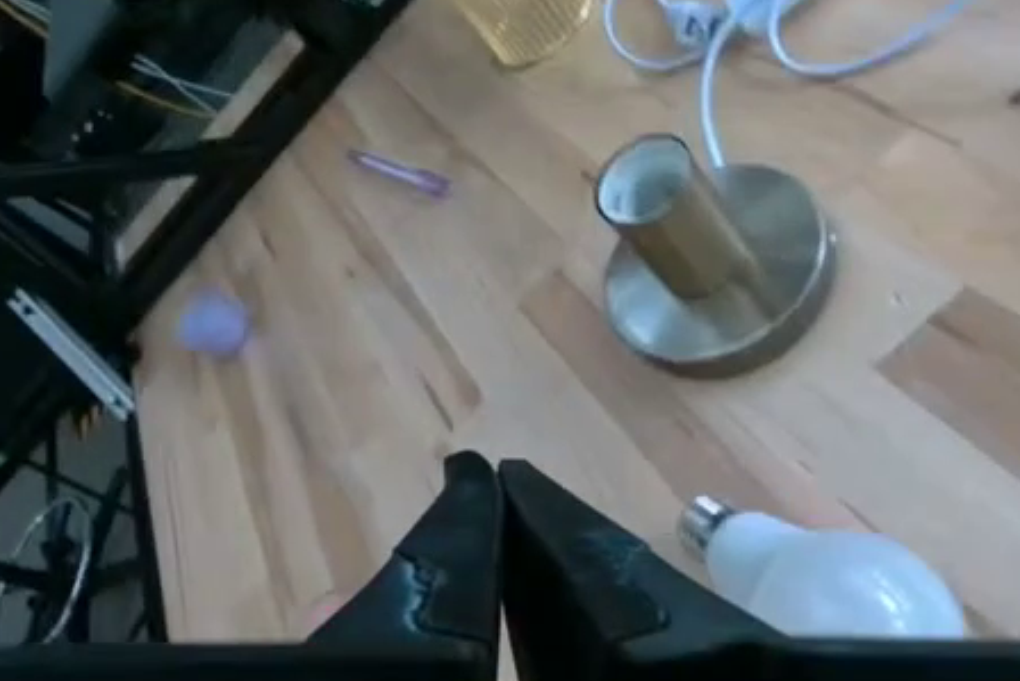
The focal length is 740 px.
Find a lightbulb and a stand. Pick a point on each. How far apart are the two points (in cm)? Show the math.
Lightbulb: at (816, 570), depth ≈ 22.4 cm
Stand: at (713, 233), depth ≈ 28.4 cm
Offset in the image plane ≈ 11.4 cm
Depth offset = 28.4 - 22.4 = 6.0 cm
Total distance = √(offset in the image plane² + depth offset²) = √(11.4² + 6.0²) = 12.9 cm
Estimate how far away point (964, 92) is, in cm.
29.7
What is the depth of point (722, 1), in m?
0.404
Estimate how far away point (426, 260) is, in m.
0.477
